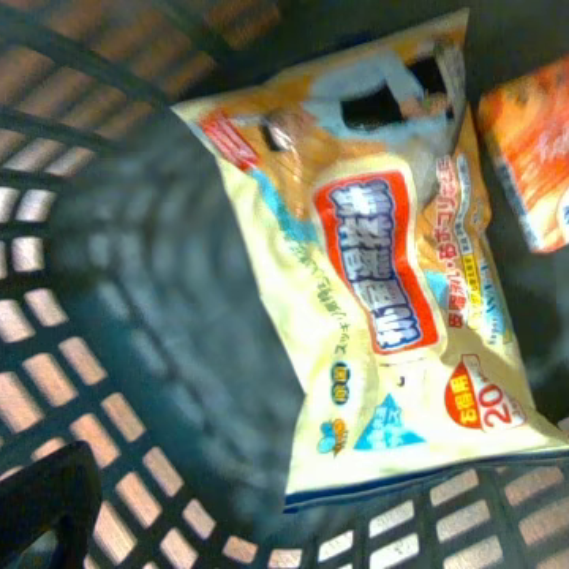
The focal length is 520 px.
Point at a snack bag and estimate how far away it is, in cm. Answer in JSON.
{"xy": [342, 143], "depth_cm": 21.0}
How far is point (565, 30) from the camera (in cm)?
23.5
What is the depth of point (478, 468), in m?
0.251
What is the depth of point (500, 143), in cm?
22.3
